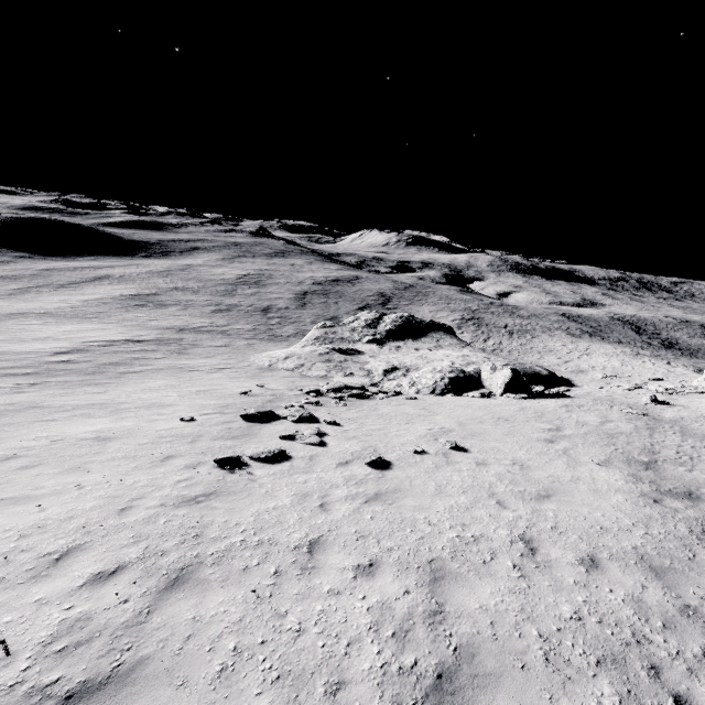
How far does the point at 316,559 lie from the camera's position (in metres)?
6.11

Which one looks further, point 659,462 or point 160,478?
point 659,462

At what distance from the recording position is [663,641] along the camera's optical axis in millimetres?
4988

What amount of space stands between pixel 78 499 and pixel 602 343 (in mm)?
70733

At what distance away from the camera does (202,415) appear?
577 inches

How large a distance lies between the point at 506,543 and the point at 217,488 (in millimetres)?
6406

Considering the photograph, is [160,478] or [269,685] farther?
[160,478]

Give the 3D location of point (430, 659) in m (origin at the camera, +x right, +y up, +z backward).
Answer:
(0.98, -3.88, -4.46)

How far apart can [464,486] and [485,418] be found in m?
7.32

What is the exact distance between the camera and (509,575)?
5965 mm

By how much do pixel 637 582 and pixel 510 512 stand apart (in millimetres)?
2302

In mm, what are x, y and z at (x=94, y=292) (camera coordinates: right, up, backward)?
(-45984, 10687, -62750)

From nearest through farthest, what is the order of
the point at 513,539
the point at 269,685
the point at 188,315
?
the point at 269,685 < the point at 513,539 < the point at 188,315

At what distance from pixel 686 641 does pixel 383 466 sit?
6363 mm

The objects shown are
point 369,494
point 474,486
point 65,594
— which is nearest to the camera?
point 65,594

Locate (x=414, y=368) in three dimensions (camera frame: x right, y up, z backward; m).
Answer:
(5.40, -1.38, -30.56)

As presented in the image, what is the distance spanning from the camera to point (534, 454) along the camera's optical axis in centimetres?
1141

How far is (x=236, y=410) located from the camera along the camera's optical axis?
15.9 m

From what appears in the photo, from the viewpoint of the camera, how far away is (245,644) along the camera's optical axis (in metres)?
4.50

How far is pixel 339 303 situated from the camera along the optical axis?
72.3m

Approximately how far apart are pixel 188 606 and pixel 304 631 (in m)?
1.70

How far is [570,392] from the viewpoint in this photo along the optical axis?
2431cm

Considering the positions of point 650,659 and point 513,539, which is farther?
point 513,539
